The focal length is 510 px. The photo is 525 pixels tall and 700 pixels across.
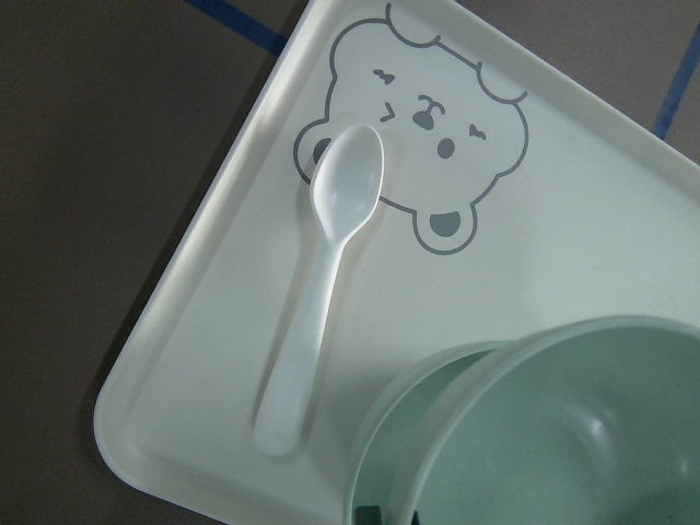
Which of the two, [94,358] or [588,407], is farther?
[94,358]

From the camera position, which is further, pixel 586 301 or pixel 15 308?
pixel 586 301

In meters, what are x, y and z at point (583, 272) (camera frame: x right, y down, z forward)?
(0.127, 0.004, 0.277)

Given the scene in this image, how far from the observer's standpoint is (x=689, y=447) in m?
0.194

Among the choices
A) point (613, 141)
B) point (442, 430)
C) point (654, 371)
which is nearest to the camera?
point (442, 430)

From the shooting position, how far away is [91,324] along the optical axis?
22.7cm

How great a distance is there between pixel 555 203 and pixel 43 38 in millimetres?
257

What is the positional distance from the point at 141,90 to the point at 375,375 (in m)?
0.173

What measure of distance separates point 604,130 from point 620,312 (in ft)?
0.328

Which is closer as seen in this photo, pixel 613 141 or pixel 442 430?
pixel 442 430

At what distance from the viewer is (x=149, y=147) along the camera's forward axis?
0.230 m

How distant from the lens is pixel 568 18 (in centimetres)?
27.2

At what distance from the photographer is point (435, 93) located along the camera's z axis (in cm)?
25.6

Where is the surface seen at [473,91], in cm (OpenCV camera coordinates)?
(6.3, -8.9, 26.1)

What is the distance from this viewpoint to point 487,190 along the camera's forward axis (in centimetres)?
26.4

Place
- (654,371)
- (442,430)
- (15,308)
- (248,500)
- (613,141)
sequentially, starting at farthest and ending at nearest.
1. (613,141)
2. (248,500)
3. (15,308)
4. (654,371)
5. (442,430)

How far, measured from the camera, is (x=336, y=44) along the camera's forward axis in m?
0.245

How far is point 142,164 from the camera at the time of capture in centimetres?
23.0

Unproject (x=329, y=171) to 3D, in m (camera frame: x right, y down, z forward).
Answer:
(-0.010, -0.044, 0.238)

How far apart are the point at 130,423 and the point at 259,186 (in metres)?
0.123

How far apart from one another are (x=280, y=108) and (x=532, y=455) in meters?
0.186

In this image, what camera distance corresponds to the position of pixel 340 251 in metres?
0.239

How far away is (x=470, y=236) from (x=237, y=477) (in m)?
0.164
